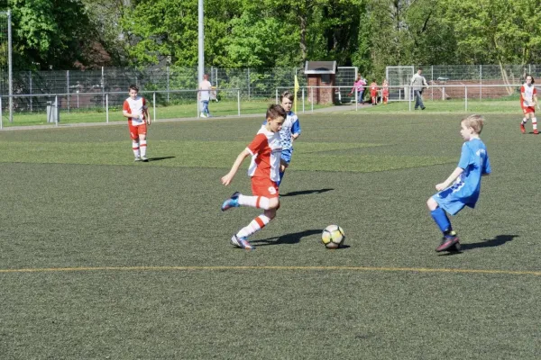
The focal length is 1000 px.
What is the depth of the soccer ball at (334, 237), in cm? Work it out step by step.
Edges: (333, 224), (333, 248)
True size ≈ 25.0 cm
Size in pixels = 248 − 224 = 24 px
Distance = focal length × true size / size in pixels = 1000 × 25.0 / 24 = 1041.7 cm
